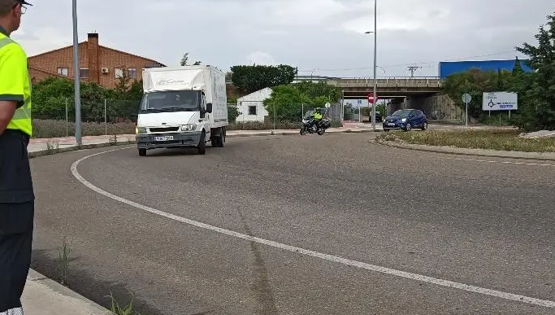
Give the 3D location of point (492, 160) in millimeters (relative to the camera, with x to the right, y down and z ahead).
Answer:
(5187, 78, 14664)

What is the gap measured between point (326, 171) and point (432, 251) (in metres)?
7.14

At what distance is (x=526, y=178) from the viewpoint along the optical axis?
35.6ft

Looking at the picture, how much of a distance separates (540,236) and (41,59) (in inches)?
2896

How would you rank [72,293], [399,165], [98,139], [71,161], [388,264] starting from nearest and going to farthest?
1. [72,293]
2. [388,264]
3. [399,165]
4. [71,161]
5. [98,139]

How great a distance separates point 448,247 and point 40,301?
3.77 metres

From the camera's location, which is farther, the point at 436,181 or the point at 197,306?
the point at 436,181

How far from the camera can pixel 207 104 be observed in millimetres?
18780

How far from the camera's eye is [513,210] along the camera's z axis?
25.7ft

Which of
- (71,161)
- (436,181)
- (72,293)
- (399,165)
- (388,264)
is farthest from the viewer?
(71,161)

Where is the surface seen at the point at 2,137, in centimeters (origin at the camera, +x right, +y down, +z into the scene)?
(-145, -10, 315)

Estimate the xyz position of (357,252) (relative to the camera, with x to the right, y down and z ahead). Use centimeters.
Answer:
(77, 91, 583)

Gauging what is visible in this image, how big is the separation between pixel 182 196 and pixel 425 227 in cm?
418

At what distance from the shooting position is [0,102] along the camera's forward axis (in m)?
3.06

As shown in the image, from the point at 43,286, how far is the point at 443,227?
14.3ft

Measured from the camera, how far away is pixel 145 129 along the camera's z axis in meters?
17.7

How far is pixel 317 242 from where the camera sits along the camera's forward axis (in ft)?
20.7

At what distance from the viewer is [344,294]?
15.1 ft

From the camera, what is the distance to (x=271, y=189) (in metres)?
10.3

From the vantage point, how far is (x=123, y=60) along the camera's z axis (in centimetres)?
7217

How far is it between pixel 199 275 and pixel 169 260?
0.61 meters

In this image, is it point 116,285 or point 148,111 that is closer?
point 116,285

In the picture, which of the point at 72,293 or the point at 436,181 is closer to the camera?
the point at 72,293
